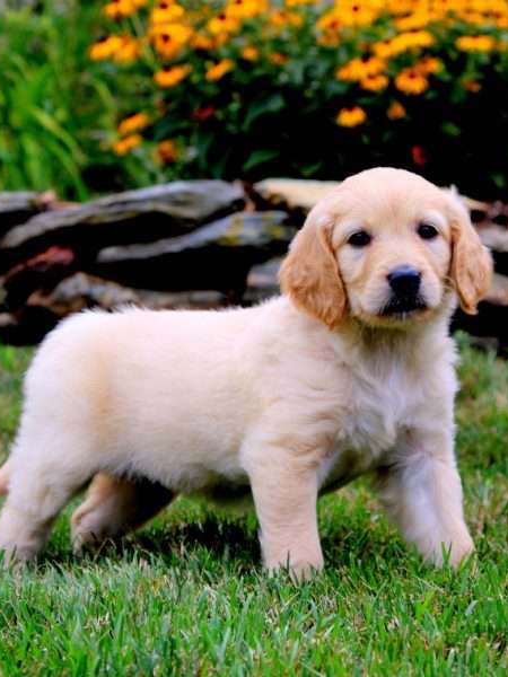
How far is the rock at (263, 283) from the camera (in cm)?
669.1
